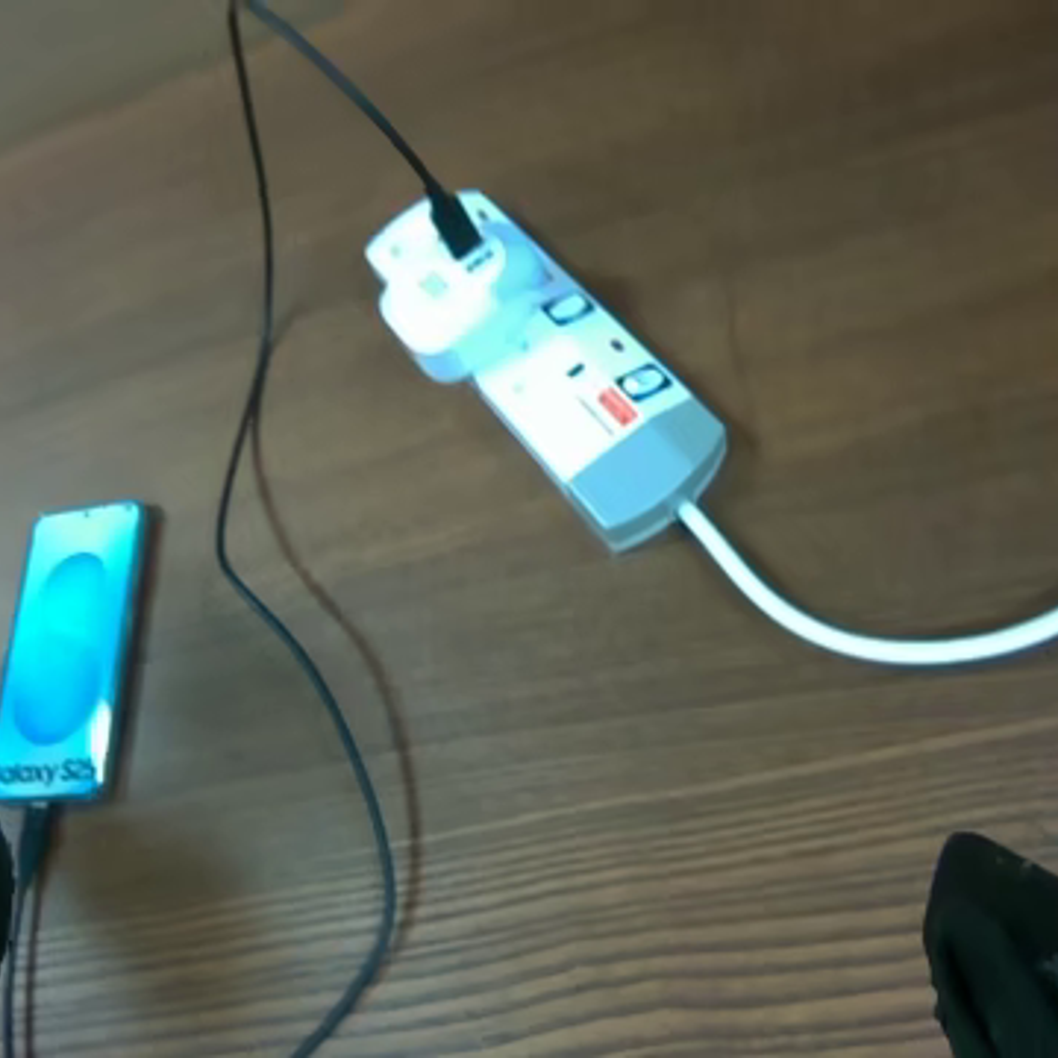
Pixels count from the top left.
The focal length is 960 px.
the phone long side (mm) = 143
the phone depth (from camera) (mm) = 452
